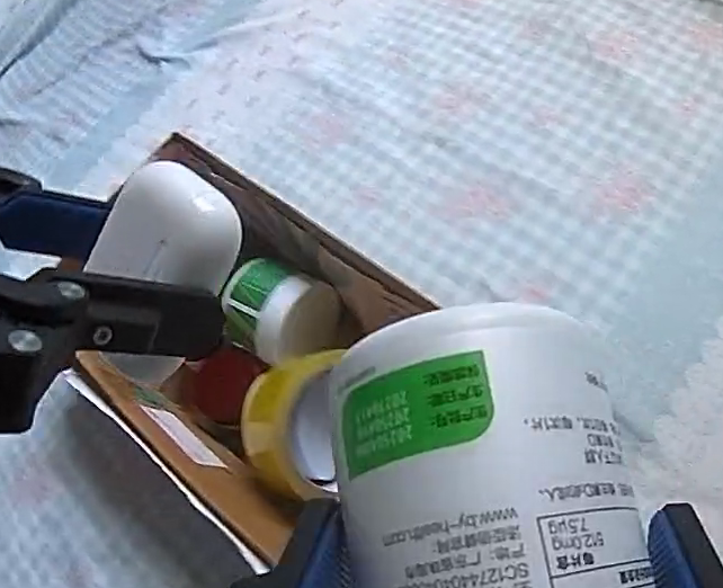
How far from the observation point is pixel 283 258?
545mm

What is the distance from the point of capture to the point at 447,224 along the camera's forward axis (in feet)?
1.71

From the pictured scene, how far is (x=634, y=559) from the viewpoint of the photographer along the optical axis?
3.60 inches

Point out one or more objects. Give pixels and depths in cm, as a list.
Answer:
- yellow tape roll (282, 419): 38.4 cm

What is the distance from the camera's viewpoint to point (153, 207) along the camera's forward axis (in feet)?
0.57

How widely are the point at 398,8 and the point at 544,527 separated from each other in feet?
2.20

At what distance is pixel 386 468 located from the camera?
0.334 ft

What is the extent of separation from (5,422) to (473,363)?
0.09 metres

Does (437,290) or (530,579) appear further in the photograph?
(437,290)

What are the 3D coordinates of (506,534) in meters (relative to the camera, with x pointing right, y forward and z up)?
(0.019, 0.090, -0.033)

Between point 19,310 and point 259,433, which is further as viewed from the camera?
point 259,433

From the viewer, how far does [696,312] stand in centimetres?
42.4

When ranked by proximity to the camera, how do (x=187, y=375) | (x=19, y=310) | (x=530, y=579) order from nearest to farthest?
1. (x=530, y=579)
2. (x=19, y=310)
3. (x=187, y=375)

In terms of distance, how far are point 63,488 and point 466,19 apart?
55.6 cm

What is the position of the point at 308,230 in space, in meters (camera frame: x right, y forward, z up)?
(-0.035, 0.441, 0.040)

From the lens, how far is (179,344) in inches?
6.74

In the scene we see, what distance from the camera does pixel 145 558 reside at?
0.47 meters

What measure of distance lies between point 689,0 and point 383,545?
0.64 m
